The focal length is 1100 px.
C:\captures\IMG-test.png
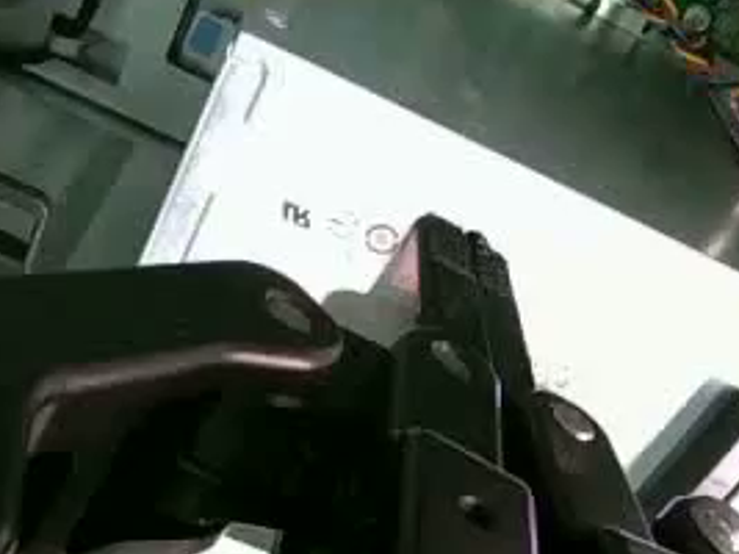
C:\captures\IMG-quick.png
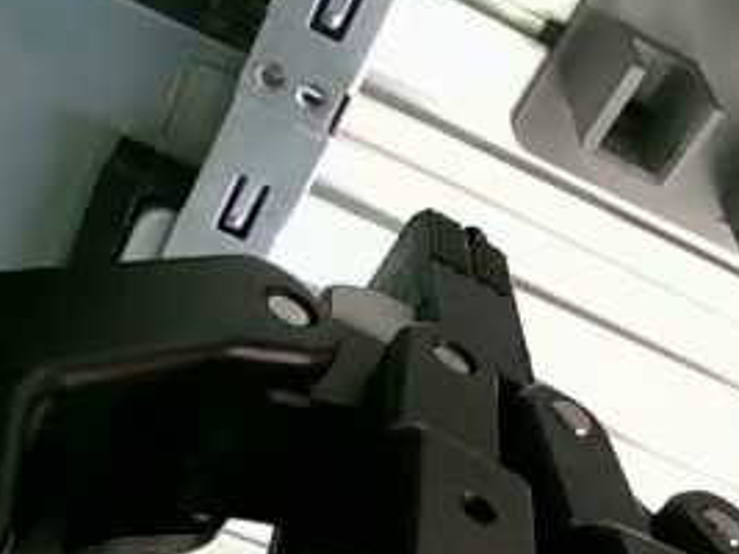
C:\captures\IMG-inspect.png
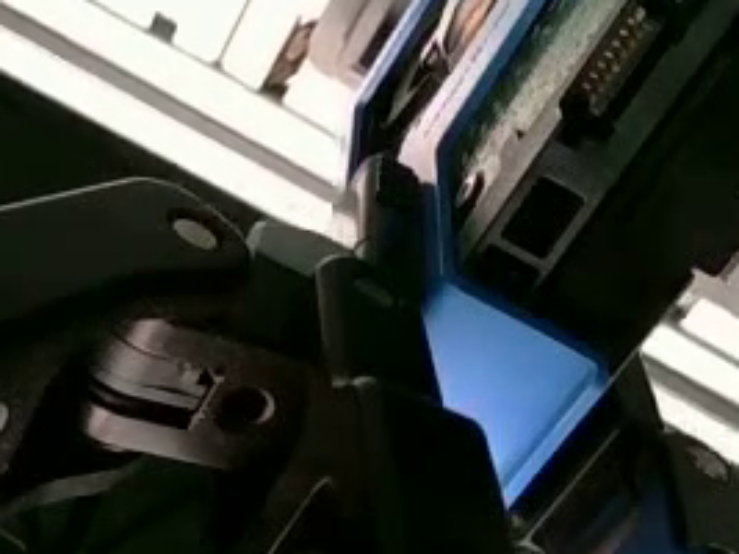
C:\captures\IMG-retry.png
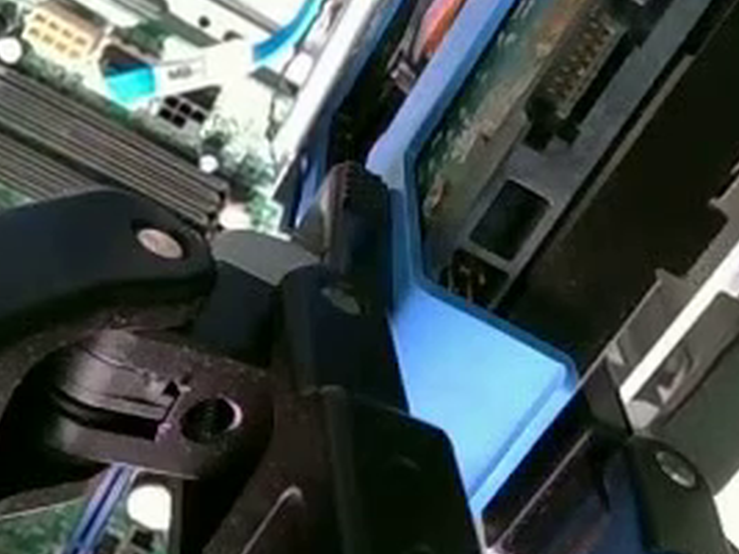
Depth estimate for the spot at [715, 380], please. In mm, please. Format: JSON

{"result_mm": 196}

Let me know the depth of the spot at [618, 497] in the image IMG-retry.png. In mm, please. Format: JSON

{"result_mm": 121}

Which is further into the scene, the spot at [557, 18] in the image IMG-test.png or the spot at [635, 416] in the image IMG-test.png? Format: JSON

{"result": "spot at [557, 18] in the image IMG-test.png"}

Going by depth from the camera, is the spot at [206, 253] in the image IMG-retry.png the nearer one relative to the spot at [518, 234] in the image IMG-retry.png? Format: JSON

{"result": true}

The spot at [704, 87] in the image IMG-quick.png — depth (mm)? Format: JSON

{"result_mm": 312}

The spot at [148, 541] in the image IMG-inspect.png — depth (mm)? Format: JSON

{"result_mm": 1454}

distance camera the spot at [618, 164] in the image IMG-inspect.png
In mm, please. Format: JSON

{"result_mm": 117}

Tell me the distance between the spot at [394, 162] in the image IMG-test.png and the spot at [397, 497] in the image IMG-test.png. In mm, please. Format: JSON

{"result_mm": 122}

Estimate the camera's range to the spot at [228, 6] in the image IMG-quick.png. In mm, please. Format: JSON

{"result_mm": 196}

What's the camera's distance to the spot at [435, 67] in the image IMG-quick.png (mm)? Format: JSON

{"result_mm": 347}

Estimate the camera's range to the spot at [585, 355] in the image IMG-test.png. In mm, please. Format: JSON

{"result_mm": 226}

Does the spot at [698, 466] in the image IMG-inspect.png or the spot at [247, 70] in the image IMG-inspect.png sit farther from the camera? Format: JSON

{"result": "spot at [247, 70] in the image IMG-inspect.png"}

